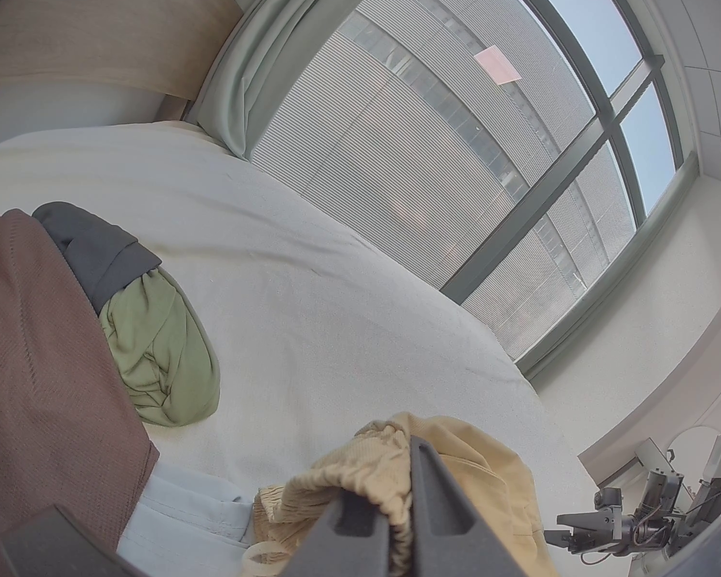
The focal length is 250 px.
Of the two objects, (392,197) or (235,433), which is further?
(392,197)

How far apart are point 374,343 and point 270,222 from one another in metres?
0.374

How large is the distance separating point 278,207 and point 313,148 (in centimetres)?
47.4

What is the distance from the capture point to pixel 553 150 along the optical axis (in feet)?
3.669

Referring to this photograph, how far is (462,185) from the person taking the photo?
1.195 m

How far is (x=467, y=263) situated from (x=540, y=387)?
125.6 centimetres

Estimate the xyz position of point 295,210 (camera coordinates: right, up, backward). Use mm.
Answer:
(-213, 254, -802)

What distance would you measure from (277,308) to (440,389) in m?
0.347

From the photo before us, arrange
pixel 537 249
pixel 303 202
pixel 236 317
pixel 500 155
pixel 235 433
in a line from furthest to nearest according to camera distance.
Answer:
pixel 537 249 > pixel 500 155 > pixel 303 202 > pixel 236 317 > pixel 235 433

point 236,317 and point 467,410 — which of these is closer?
point 236,317

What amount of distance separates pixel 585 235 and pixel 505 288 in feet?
2.403

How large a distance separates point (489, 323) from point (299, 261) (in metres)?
1.477

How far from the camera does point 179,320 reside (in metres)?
0.206

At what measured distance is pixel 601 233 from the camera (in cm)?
130.4

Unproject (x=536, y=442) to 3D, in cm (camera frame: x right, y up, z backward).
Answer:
(49.6, -44.0, -52.8)

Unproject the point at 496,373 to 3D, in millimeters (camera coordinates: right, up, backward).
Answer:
(497, -311, -802)

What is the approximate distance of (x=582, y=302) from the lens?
1.451 m

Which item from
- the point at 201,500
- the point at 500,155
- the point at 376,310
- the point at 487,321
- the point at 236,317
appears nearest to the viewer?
the point at 201,500

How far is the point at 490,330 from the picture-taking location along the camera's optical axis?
156.7 cm

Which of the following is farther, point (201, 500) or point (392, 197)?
point (392, 197)

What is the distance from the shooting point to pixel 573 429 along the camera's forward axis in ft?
4.094

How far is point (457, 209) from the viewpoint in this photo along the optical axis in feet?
4.141

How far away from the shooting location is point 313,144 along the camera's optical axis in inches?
39.98
